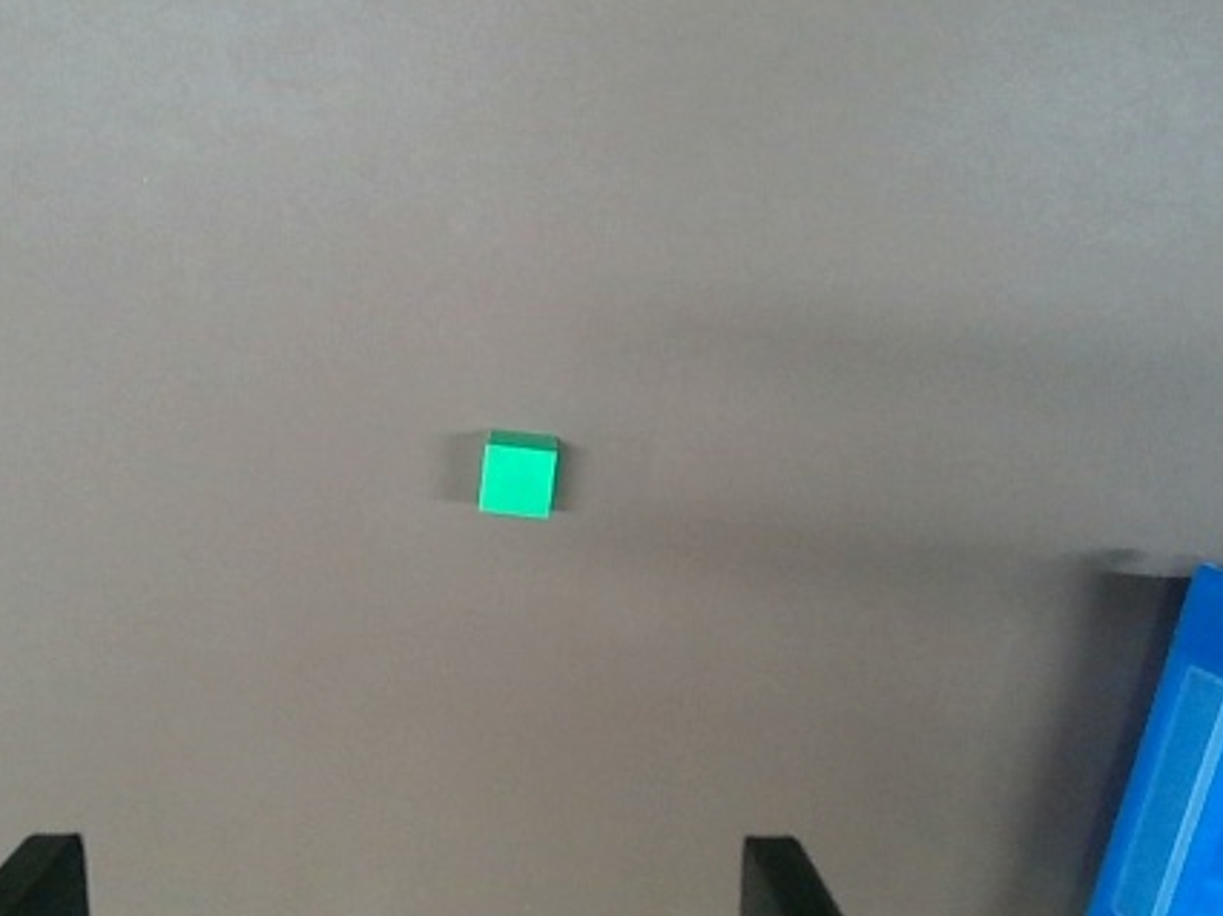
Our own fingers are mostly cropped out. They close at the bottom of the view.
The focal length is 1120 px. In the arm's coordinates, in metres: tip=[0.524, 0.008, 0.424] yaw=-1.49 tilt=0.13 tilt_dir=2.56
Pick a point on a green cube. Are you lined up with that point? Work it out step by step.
Green cube: pixel (521, 460)
Going straight down, the gripper lands at: (530, 464)
Offset right in the image: about -0.005 m
Offset up in the image: about 0.001 m
Image right, in the arm's axes = (cos(yaw), sin(yaw)) = (cos(-1.49), sin(-1.49)) = (0.081, -0.997)
Image up, in the arm's axes = (-sin(yaw), cos(yaw)) = (0.997, 0.081)
Move = offset right * image right + offset up * image up = -0.005 * (0.081, -0.997) + 0.001 * (0.997, 0.081) = (0.001, 0.005) m
Target = tip + move = (0.524, 0.008) + (0.001, 0.005) = (0.525, 0.013) m
Length of the move = sqrt(0.001^2 + 0.005^2) = 0.005 m
Lined up (within 0.02 m)? 0.005 < 0.02, so yes
